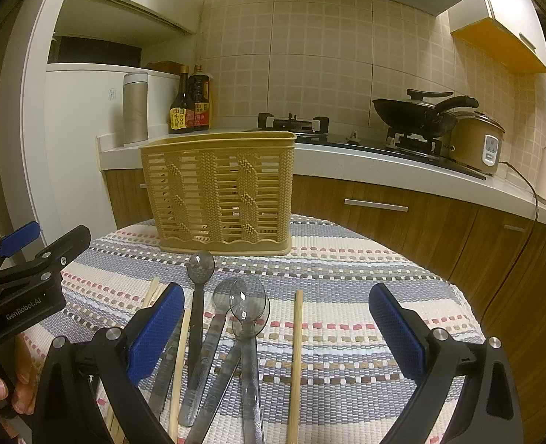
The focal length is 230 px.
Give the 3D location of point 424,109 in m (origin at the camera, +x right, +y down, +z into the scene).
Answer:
(0.415, -0.313, 0.467)

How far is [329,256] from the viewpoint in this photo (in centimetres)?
27.7

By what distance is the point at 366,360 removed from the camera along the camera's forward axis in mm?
149

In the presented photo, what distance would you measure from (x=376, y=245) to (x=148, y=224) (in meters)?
0.366

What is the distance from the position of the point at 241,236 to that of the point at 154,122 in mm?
665

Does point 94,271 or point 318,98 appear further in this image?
point 318,98

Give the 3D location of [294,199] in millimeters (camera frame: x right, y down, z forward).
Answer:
(42, -45, 443)

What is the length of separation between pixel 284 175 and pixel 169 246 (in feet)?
0.591

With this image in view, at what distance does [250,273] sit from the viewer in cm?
25.0

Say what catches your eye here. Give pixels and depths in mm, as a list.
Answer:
- coarse woven cloth [353,280]: 238 mm
- matt plastic basket [220,195]: 244 mm

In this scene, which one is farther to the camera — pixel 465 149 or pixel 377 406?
pixel 465 149

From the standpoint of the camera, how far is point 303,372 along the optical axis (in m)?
0.144

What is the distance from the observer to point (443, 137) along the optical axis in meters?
0.723

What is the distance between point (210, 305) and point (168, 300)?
127mm

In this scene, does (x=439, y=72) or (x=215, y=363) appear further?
(x=439, y=72)

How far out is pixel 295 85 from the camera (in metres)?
0.826

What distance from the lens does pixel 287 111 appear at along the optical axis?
2.900 feet

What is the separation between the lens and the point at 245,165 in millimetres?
228
